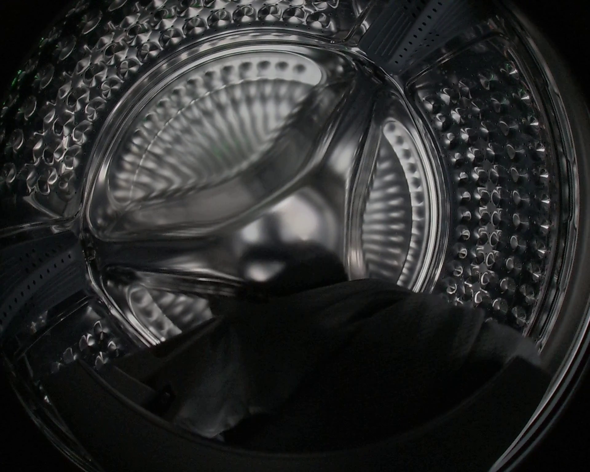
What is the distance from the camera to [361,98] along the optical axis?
138 mm
